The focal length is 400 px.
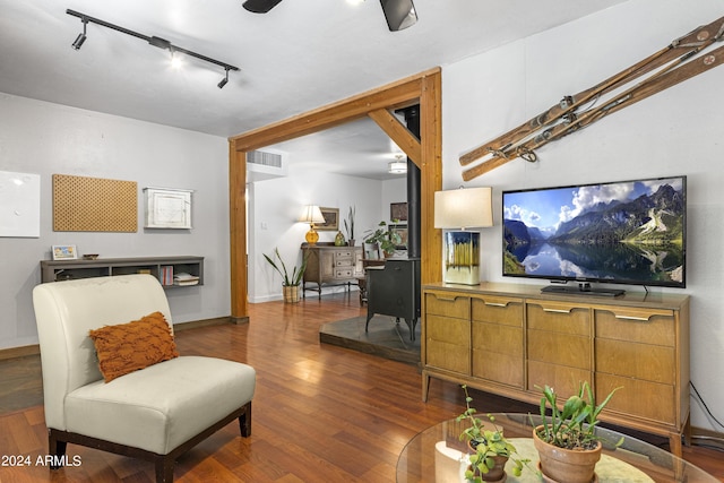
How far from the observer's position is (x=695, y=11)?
7.30ft

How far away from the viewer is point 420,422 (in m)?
2.49

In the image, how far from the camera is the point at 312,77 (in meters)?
3.55

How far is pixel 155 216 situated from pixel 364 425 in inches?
149

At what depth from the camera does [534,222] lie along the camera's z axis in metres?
2.63

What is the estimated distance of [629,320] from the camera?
79.3 inches

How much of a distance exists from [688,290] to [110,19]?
389 cm

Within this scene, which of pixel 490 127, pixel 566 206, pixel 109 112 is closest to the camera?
pixel 566 206

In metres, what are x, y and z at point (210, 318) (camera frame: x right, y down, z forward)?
(-2.04, 1.04, 5.42)

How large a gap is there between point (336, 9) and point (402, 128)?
4.28 feet

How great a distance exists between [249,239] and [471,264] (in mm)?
5163

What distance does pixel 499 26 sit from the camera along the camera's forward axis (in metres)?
2.73

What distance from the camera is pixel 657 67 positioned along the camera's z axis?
2.32m

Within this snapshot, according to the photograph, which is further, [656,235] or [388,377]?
[388,377]

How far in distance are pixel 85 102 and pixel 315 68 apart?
2.61m

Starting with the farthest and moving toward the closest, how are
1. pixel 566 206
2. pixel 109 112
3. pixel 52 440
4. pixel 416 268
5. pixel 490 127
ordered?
1. pixel 109 112
2. pixel 416 268
3. pixel 490 127
4. pixel 566 206
5. pixel 52 440

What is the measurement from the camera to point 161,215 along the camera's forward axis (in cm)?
493

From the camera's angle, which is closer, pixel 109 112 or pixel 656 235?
pixel 656 235

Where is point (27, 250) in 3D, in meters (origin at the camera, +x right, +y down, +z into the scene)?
(-3.37, 0.09, 4.05)

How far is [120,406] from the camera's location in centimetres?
178

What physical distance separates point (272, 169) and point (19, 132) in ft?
10.3

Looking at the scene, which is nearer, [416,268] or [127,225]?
[416,268]

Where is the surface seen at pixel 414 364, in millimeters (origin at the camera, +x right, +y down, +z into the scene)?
(466, 1092, 3561)
